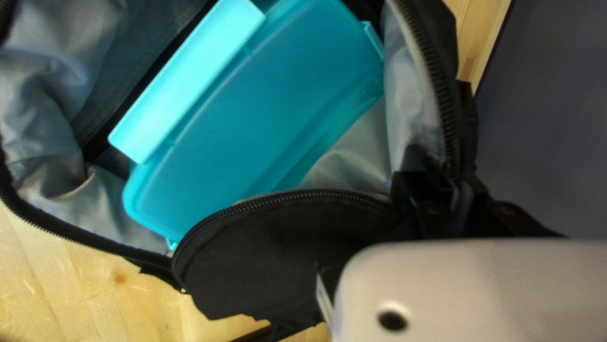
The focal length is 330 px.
Query: Assess if the paler clip @ <189, 83> is at a larger distance from the camera than the spot at pixel <588, 234>.
Result: nope
Query: Assess if the spot at pixel <137, 151> is at a larger distance from the camera than the spot at pixel <84, 308>.
Result: nope
Query: Assess if the spot at pixel <64, 268> is at a larger distance from the camera than the spot at pixel <436, 104>.
Result: yep
Query: Assess if the spot at pixel <217, 37> is at a larger distance from the camera than the spot at pixel <443, 88>.
Result: yep
Query: Any idea how far the paler clip @ <189, 83> is from the spot at pixel <64, 268>? Reply in plain English.
Result: Approximately 9.2 inches.
